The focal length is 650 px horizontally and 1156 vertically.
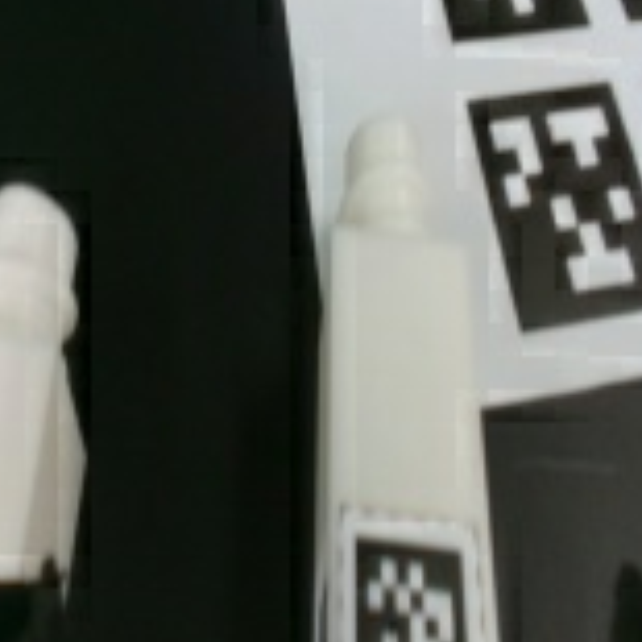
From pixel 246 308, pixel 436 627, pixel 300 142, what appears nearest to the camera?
pixel 436 627

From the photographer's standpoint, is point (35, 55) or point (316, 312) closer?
point (316, 312)

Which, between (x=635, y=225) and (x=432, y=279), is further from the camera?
(x=635, y=225)

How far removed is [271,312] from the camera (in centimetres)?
17.3

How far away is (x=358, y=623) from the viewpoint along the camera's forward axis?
0.384 ft

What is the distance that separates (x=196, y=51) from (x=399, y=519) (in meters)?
0.115

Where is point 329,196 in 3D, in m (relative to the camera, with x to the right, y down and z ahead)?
(0.002, -0.020, 0.187)

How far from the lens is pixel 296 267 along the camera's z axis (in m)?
0.178

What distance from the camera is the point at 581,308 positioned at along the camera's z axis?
182mm

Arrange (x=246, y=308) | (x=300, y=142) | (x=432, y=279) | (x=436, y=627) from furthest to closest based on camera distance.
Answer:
1. (x=300, y=142)
2. (x=246, y=308)
3. (x=432, y=279)
4. (x=436, y=627)

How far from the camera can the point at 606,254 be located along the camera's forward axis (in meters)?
0.189

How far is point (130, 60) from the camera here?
0.646ft

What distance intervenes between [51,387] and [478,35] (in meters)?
0.148

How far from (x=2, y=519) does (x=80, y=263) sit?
6.3 cm

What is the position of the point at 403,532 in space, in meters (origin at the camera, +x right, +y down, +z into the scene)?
(0.015, 0.022, 0.123)

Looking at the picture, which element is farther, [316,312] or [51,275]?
[316,312]

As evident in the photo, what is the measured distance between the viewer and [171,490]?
15.4 centimetres

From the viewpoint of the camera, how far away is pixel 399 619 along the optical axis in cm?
11.8

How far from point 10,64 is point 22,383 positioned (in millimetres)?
91

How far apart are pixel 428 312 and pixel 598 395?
0.061 meters

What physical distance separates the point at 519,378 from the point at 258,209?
0.075m

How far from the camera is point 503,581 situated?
155 millimetres

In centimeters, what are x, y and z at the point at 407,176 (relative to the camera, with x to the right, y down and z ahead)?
(2.1, -1.9, 15.6)
